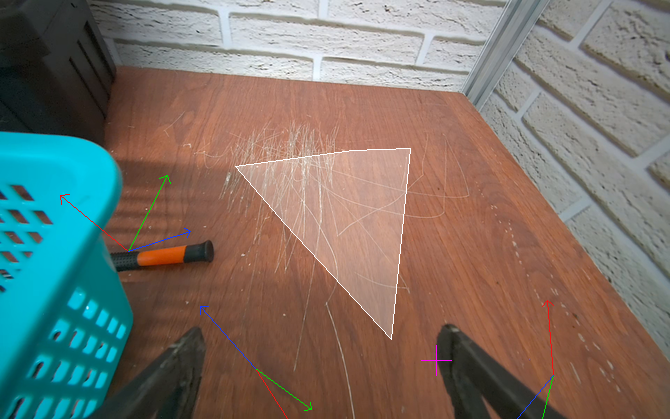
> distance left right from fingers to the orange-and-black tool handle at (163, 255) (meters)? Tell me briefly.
Something like 0.12 m to the left.
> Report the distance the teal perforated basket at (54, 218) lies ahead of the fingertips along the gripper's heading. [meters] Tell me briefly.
Approximately 0.02 m.
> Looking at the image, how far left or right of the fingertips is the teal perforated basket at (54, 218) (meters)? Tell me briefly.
It comes to 0.11 m to the left.
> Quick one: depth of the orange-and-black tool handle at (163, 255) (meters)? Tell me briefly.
Looks like 0.17 m.
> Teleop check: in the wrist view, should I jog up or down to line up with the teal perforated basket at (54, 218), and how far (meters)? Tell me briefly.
Shift 0.04 m up to line up.
